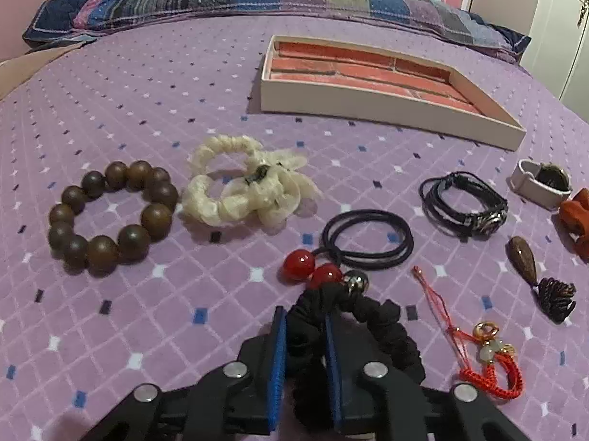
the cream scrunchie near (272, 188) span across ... 75 mm
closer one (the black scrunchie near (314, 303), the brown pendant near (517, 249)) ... The black scrunchie
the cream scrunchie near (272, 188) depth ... 162 mm
